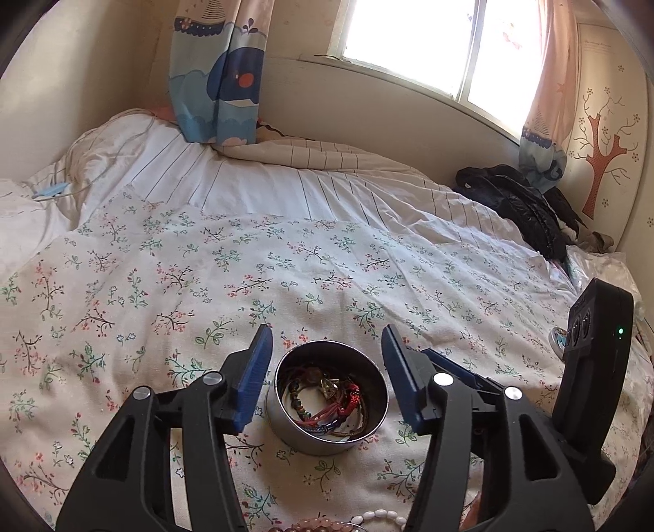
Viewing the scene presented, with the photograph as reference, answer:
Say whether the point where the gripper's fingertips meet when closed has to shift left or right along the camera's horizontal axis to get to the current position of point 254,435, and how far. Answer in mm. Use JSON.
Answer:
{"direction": "left", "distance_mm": 57}

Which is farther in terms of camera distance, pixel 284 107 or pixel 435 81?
pixel 435 81

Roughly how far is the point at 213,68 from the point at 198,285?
2.347 ft

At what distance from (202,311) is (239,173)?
0.511 metres

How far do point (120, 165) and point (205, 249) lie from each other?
34.3 cm

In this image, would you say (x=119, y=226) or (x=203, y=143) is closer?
(x=119, y=226)

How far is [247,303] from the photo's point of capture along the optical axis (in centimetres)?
27.6

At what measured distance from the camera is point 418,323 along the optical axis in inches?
11.57

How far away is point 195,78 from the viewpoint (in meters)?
0.545

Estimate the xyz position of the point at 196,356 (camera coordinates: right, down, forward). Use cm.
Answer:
(-11.9, 8.3, 20.2)

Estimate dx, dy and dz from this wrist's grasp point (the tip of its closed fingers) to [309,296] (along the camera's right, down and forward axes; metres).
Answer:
(-0.018, 0.002, 0.178)

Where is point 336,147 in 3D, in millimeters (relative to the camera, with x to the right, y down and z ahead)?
(43, -429, 839)

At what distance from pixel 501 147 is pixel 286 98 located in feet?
3.528

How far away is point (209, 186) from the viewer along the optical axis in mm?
562

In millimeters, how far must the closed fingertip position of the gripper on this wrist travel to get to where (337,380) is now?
117

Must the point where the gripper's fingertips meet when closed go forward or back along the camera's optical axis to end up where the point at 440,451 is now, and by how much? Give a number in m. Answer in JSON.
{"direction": "back", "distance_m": 0.083}

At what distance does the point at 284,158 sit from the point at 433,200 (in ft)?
1.593

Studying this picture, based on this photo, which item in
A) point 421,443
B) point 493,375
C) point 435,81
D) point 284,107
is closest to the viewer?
point 421,443

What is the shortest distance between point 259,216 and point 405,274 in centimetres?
29.9

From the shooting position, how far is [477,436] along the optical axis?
0.070 m

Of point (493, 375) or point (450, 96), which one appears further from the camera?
point (450, 96)

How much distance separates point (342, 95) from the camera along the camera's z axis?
82.8 centimetres

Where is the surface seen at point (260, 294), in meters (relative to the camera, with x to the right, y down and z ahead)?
(-0.075, 0.033, 0.288)

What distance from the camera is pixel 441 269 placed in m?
0.448

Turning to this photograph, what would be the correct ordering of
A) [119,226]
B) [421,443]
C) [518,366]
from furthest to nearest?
[119,226], [518,366], [421,443]

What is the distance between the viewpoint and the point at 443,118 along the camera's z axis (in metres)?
0.895

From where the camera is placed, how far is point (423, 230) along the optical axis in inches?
23.25
